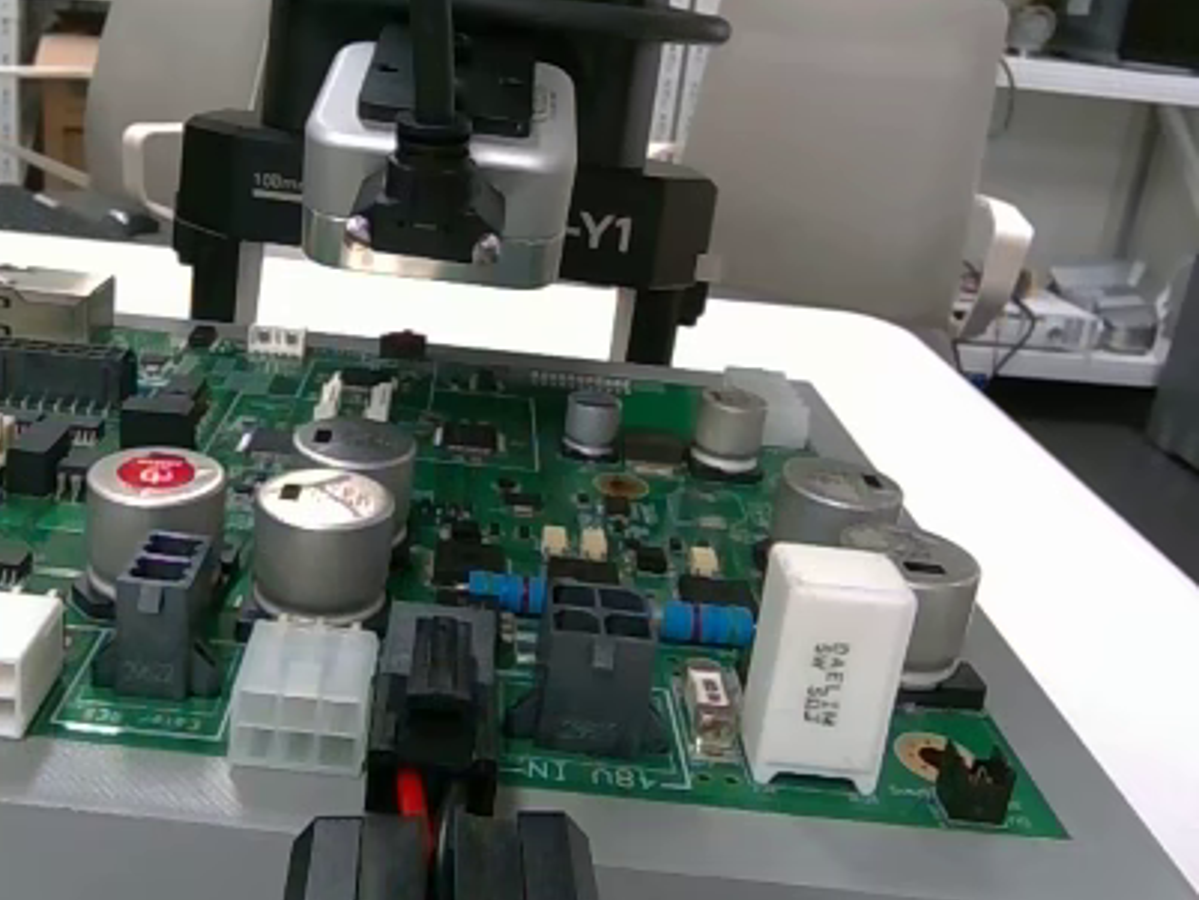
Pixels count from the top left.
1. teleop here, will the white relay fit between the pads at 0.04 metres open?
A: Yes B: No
A
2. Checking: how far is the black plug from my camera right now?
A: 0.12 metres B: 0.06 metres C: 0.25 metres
A
